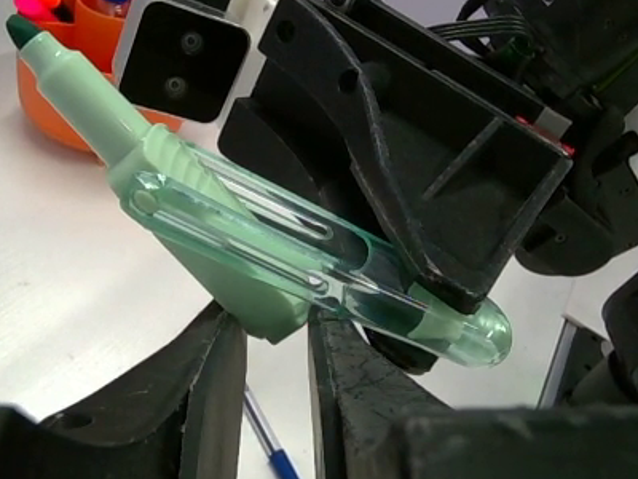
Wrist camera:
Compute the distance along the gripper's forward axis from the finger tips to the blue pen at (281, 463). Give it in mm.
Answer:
Around 50 mm forward.
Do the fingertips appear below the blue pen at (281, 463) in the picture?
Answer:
No.
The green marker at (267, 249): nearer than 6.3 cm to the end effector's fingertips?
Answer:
yes
